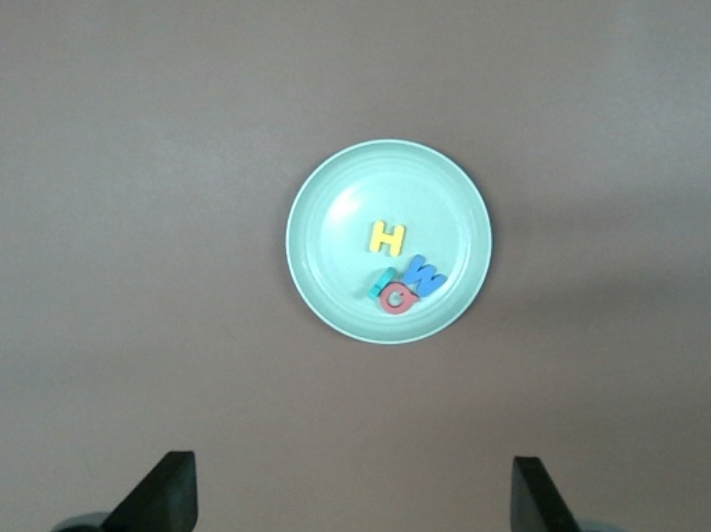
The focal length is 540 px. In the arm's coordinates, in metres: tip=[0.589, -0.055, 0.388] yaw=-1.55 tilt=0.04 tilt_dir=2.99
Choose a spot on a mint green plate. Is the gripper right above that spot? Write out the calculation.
Mint green plate: pixel (394, 181)
Where the gripper would land: (381, 293)
Gap right in the image ≈ 0.016 m
Gap up in the image ≈ 0.112 m
Image right, in the arm's axes = (cos(yaw), sin(yaw)) = (cos(-1.55), sin(-1.55)) = (0.021, -1.000)
Image up, in the arm's axes = (-sin(yaw), cos(yaw)) = (1.000, 0.021)
Move = gap right × image right + gap up × image up = 0.016 × (0.021, -1.000) + 0.112 × (1.000, 0.021) = (0.112, -0.014) m
Target = tip + move = (0.589, -0.055) + (0.112, -0.014) = (0.701, -0.069) m
Length of the move = √(0.112² + (-0.014)²) = 0.113 m
Lined up (within 0.02 m)? 0.113 ≥ 0.02, so no
